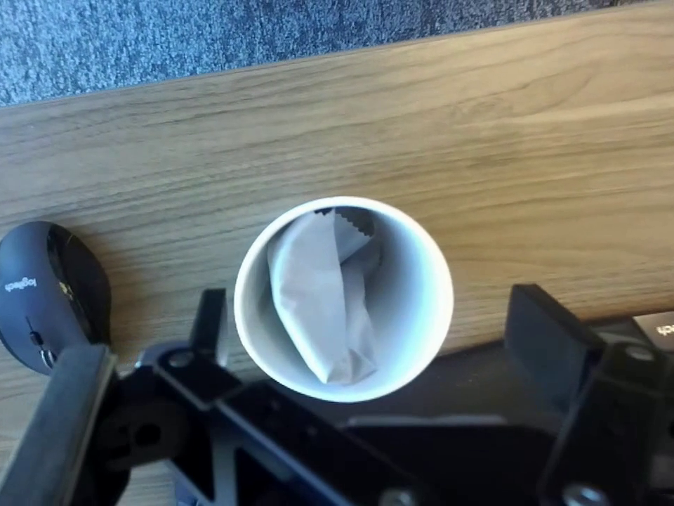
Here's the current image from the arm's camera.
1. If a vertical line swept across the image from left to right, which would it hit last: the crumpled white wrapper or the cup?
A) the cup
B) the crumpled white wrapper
A
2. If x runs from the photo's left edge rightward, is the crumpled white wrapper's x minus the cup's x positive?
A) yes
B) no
B
